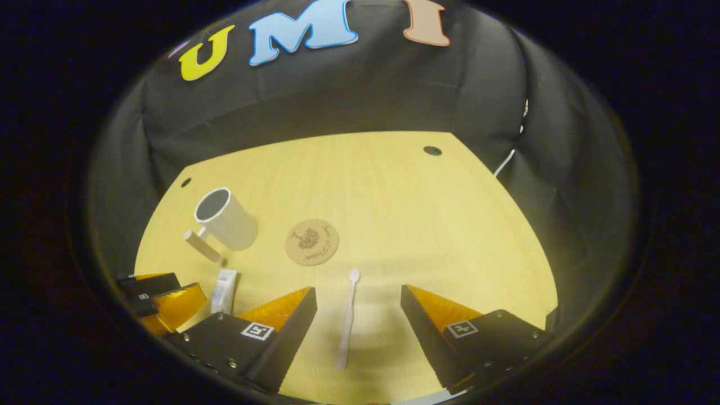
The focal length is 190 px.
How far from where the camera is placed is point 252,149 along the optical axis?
59.2cm

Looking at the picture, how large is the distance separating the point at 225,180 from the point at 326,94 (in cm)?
42.8

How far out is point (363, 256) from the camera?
10.48 inches

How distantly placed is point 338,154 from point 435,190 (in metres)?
0.273

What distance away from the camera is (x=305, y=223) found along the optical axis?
0.309m

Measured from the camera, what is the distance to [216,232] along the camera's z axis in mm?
217

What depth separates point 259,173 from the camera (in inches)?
17.90

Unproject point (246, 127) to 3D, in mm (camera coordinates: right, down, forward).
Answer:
(-397, -383, 516)

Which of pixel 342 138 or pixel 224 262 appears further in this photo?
pixel 342 138

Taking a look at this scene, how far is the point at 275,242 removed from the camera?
28.8 centimetres

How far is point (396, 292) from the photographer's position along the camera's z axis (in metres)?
0.225

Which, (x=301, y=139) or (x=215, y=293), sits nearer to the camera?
(x=215, y=293)

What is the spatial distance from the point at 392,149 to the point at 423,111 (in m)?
0.196

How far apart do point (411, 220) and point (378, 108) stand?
1.369 feet

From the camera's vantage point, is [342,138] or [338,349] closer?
[338,349]

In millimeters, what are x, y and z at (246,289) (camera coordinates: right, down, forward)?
(-168, 122, 232)

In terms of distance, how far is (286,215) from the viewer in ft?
1.081

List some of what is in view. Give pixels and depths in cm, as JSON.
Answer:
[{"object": "toothpaste tube", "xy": [224, 291], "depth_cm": 19.7}, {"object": "coaster", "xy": [312, 242], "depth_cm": 28.2}, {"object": "cup", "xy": [225, 220], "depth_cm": 21.6}, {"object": "tabletop", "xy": [422, 225], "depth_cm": 29.4}, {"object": "white toothbrush", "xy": [347, 318], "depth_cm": 20.3}]
